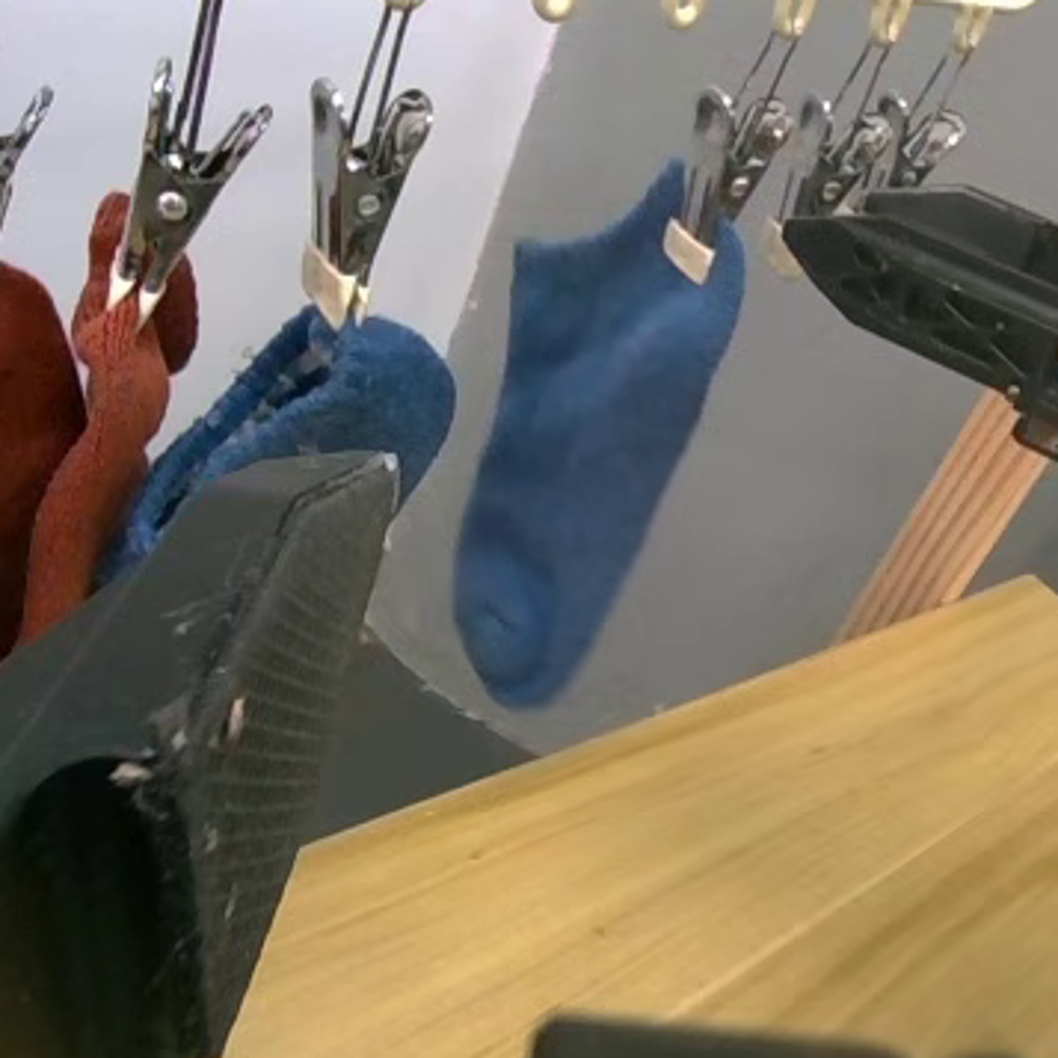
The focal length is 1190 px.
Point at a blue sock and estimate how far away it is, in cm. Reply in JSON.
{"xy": [617, 345], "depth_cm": 30.9}
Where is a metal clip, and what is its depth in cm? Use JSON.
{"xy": [182, 176], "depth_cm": 20.9}
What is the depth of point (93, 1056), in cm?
6.7
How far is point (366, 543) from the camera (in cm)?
9.7
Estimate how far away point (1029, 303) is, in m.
0.267
